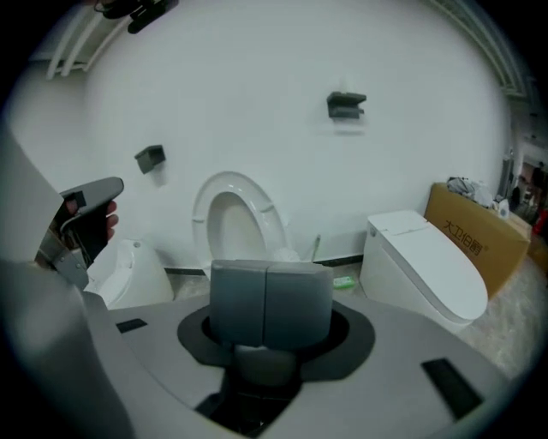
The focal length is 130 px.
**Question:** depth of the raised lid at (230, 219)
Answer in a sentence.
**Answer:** The raised lid at (230, 219) sits 461 millimetres from the camera.

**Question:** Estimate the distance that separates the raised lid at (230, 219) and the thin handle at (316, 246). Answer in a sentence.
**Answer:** In the real scene, the raised lid at (230, 219) and the thin handle at (316, 246) are separated by 633 millimetres, point to point.

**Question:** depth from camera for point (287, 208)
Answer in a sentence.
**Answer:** The distance from the camera to point (287, 208) comes out to 757 millimetres.

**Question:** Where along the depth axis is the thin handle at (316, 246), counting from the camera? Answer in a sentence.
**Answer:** From where the picture was taken, the thin handle at (316, 246) is about 880 millimetres away.

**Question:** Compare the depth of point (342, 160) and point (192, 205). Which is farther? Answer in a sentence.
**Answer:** Of point (342, 160) and point (192, 205), the one farther from the camera is point (192, 205).

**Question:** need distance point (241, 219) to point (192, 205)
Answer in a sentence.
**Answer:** Going straight from point (241, 219) to point (192, 205) covers 528 millimetres.

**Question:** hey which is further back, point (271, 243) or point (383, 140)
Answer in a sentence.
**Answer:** Of point (271, 243) and point (383, 140), the one with the larger depth is point (383, 140).

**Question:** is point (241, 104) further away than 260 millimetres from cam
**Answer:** yes

